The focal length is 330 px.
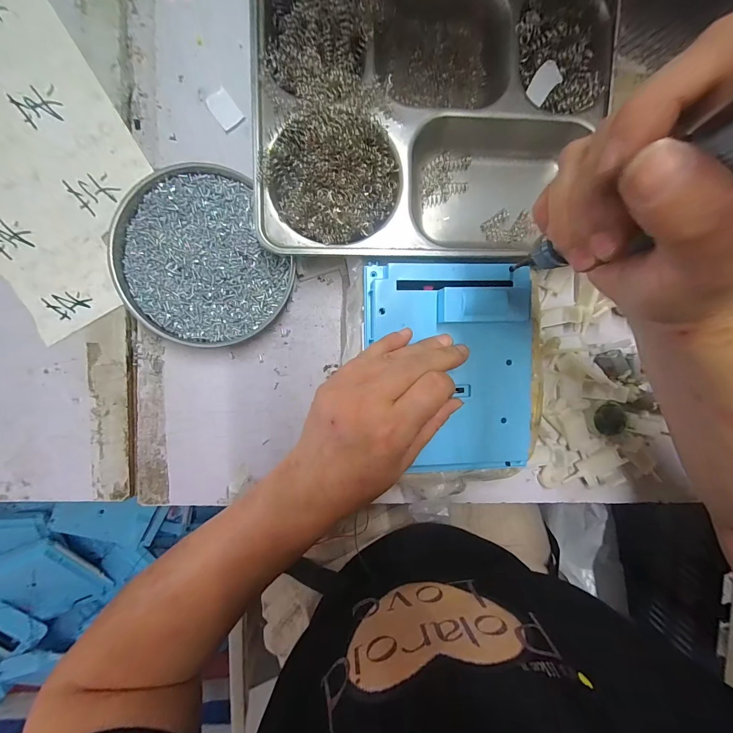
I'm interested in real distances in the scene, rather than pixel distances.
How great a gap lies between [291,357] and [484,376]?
16.2 cm

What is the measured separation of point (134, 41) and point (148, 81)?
29 millimetres

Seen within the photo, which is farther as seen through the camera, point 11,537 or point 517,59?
point 11,537

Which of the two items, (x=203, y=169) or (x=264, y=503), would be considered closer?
(x=264, y=503)

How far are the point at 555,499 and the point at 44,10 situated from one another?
1.926 feet

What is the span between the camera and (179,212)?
0.871ft

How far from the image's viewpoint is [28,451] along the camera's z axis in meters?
0.277

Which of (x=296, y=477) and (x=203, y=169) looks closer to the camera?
(x=296, y=477)

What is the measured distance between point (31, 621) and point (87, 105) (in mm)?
794

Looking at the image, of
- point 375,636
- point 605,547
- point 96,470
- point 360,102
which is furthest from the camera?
point 605,547

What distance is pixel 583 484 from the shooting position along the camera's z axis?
0.321 meters

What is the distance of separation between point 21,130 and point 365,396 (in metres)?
0.337

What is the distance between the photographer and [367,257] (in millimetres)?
256

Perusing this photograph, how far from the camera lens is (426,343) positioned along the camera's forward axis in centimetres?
23.6

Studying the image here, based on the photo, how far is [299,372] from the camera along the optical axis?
0.975 ft

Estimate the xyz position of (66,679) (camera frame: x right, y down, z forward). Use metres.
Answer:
(-0.193, 0.201, 0.215)

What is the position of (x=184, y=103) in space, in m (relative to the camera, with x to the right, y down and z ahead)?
(-0.149, -0.215, 0.273)

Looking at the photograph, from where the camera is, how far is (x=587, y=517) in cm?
65.0

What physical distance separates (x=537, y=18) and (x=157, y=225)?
335 mm

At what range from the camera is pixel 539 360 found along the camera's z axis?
0.272 metres

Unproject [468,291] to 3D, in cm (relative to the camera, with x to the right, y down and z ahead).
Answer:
(7.3, -5.3, 23.7)

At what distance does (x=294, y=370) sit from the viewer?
0.297m

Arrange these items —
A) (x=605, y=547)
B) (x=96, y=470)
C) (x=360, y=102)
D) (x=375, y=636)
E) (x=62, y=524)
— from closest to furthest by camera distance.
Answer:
(x=375, y=636) < (x=360, y=102) < (x=96, y=470) < (x=62, y=524) < (x=605, y=547)
